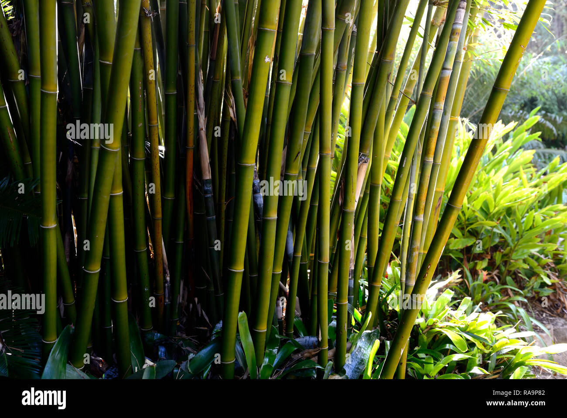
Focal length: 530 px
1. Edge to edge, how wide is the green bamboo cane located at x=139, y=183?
0.04 m.
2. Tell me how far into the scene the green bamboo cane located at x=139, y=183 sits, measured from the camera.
1.74 m.
